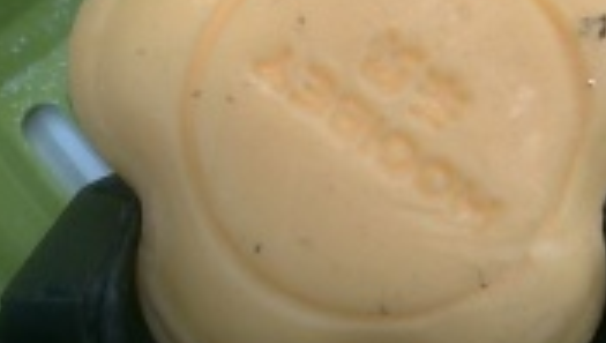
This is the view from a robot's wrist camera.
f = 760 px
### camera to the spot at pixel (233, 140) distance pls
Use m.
Around 0.060 m

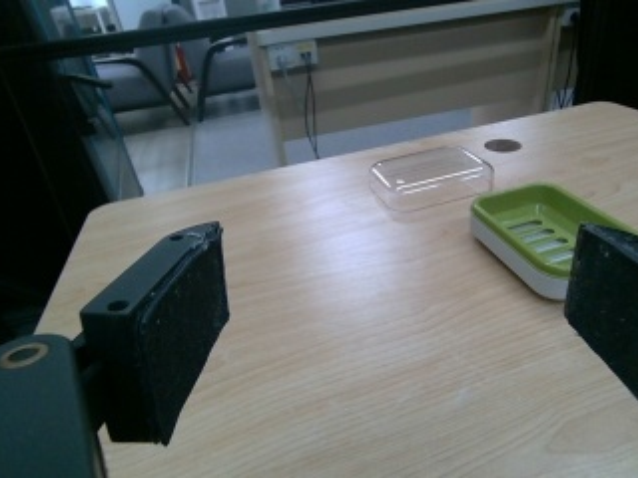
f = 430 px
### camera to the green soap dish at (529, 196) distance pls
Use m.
Around 0.401 m

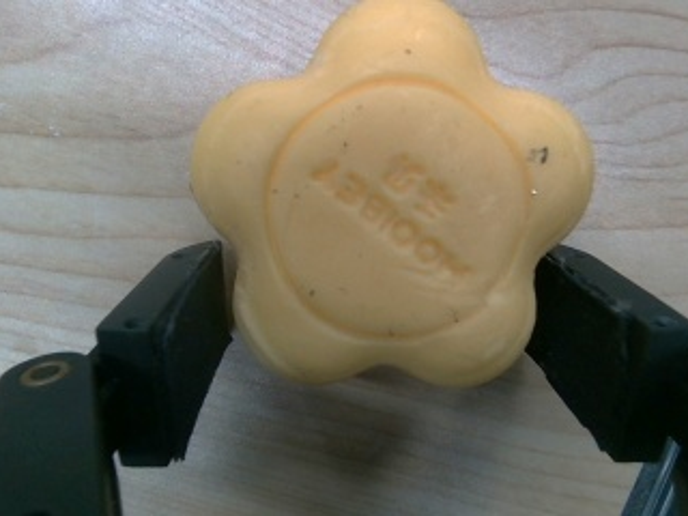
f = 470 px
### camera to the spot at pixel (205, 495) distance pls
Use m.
Around 0.113 m

